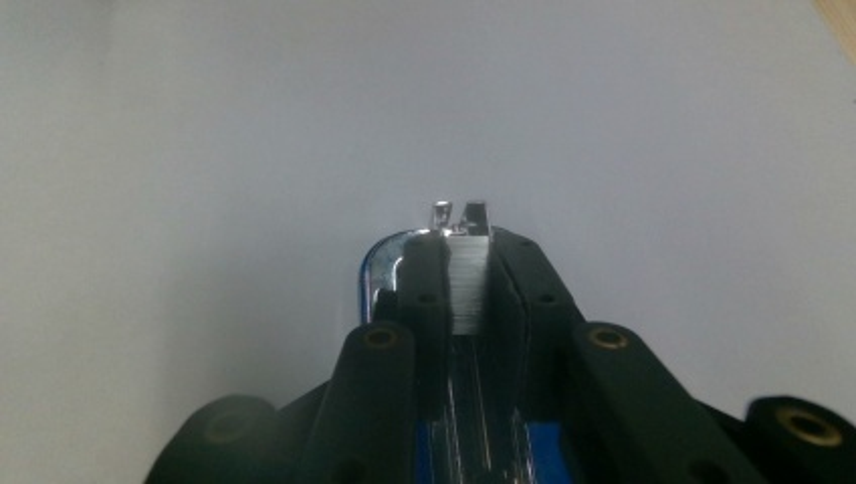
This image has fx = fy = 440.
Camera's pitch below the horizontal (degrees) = 66°
